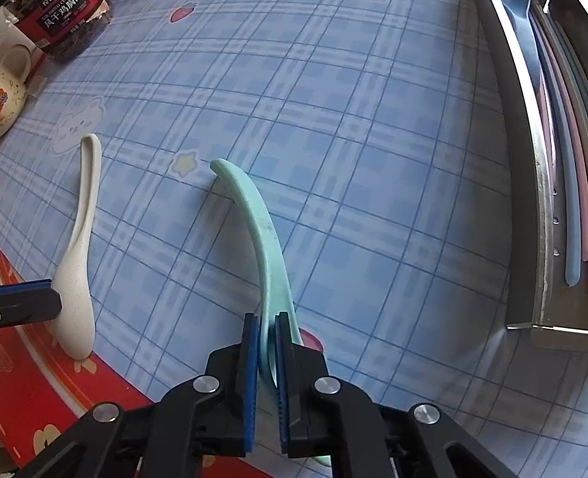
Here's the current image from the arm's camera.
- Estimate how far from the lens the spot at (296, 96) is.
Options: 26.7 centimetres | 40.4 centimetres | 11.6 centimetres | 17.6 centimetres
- 17.6 centimetres
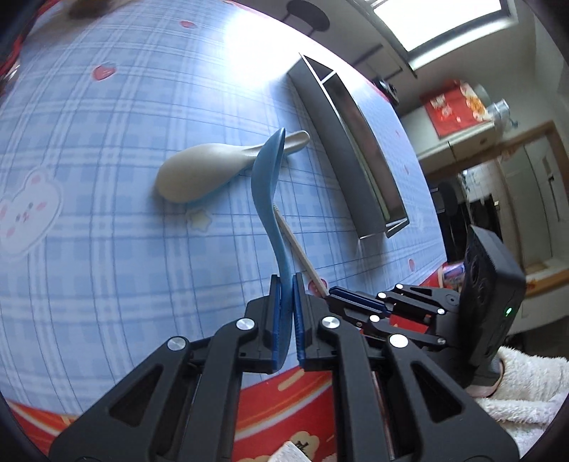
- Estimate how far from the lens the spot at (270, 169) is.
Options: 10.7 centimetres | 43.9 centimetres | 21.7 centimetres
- 10.7 centimetres
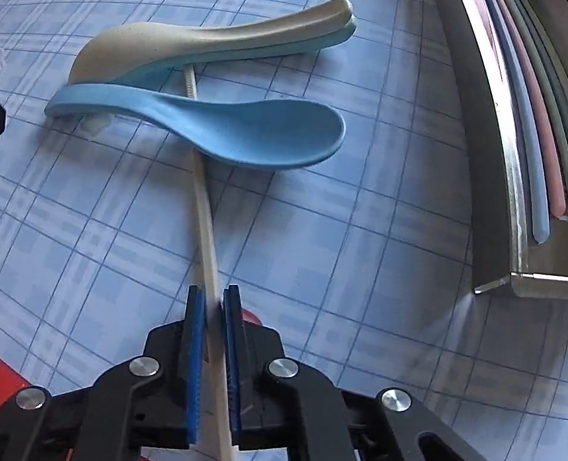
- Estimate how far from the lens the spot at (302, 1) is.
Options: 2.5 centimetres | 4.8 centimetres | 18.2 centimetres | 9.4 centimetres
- 18.2 centimetres
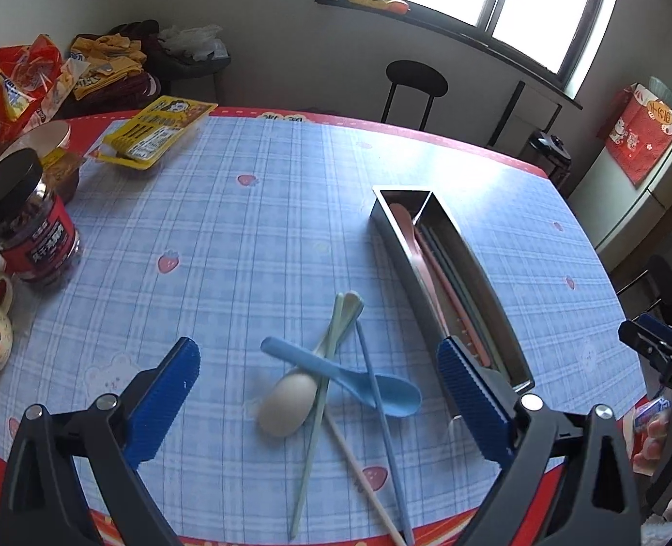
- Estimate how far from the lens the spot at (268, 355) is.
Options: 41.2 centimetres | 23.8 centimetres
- 23.8 centimetres
